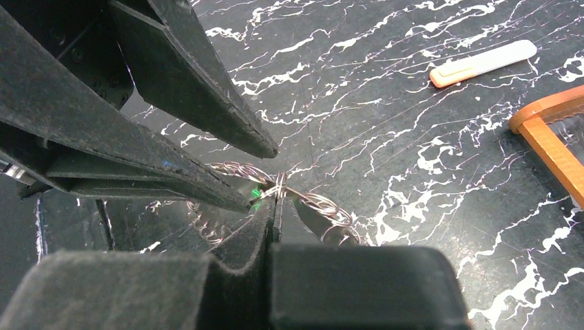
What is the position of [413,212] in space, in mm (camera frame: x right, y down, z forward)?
(113, 42, 277)

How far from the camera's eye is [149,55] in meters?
0.12

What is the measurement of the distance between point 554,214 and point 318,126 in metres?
0.23

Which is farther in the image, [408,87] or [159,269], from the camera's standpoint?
[408,87]

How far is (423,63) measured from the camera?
13.92 inches

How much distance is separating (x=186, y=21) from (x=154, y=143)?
0.05 meters

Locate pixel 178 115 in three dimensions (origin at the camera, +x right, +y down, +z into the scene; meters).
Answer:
(-0.058, -0.027, 0.152)

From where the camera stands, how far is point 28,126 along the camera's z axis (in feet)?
0.24

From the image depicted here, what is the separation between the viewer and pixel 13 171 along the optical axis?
0.11 meters

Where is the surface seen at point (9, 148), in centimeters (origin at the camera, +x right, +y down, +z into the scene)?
(-8.8, -0.6, 9.2)

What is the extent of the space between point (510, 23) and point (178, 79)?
422mm

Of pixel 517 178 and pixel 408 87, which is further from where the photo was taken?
pixel 408 87

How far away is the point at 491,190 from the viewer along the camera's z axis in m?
0.28

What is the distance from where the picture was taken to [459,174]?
0.943 feet

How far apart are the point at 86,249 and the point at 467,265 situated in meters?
0.37

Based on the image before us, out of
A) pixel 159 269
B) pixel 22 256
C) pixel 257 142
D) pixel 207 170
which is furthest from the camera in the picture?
pixel 22 256

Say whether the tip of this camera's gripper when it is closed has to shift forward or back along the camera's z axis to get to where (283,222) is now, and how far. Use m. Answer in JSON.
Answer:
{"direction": "back", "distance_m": 0.044}

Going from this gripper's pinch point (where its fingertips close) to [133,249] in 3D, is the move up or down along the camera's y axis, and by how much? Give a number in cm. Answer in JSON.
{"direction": "down", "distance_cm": 6.4}

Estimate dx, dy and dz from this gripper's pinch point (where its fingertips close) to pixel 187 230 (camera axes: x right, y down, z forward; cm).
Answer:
(-9.7, 4.5, 15.0)

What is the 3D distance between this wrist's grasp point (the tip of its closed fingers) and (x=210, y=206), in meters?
0.17

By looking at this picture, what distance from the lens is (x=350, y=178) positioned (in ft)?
0.99

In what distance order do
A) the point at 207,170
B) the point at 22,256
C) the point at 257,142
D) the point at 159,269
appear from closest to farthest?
1. the point at 159,269
2. the point at 207,170
3. the point at 257,142
4. the point at 22,256

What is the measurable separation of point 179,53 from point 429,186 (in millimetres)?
255

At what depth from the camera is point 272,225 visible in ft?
0.34

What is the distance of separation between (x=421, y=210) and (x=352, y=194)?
65 millimetres

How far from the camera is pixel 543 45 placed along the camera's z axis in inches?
13.51

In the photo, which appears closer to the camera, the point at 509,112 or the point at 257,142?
the point at 257,142
